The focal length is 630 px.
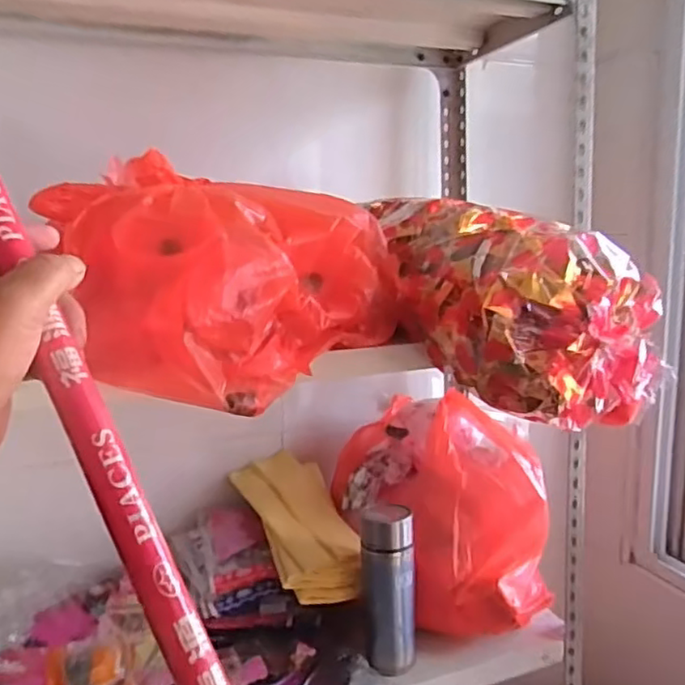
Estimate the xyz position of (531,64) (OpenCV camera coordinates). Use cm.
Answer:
(46.7, -68.7, 156.2)

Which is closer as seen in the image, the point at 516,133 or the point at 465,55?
the point at 465,55

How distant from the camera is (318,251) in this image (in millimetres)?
647

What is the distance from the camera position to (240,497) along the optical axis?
97.7 cm

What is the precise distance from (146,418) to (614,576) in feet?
3.07

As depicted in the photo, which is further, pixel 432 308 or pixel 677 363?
pixel 677 363

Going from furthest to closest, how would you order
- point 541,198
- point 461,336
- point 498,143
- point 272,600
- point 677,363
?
point 498,143 > point 541,198 > point 677,363 > point 272,600 > point 461,336

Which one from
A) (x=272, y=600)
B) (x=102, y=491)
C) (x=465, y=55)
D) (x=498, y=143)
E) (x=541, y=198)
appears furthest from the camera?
(x=498, y=143)

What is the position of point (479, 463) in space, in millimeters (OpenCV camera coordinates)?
(195, 172, 898)

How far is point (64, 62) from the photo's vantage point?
90.7cm

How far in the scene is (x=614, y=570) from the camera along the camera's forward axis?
1.23 m

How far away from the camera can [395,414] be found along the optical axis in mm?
986

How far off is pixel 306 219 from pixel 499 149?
115.7 centimetres

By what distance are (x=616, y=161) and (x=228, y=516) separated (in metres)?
1.01

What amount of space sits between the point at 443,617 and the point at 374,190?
0.66 meters

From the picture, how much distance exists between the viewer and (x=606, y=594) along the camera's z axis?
51.17 inches

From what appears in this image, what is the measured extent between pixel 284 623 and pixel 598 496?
0.74 m

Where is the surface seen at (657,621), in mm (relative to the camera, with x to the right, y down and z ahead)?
(603, 533, 1209)

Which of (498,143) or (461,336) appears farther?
(498,143)

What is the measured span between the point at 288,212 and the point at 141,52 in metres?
0.51

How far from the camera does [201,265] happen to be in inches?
22.74

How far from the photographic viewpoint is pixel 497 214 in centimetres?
73.3

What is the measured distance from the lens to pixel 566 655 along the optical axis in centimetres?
84.8
